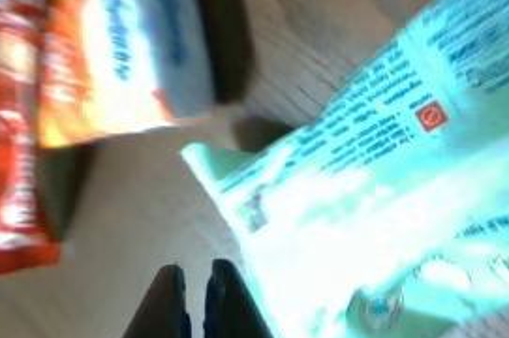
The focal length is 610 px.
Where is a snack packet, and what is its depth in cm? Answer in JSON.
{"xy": [126, 77], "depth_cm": 18.0}
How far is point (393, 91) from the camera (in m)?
0.132
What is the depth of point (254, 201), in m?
0.158
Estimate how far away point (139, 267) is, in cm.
23.5
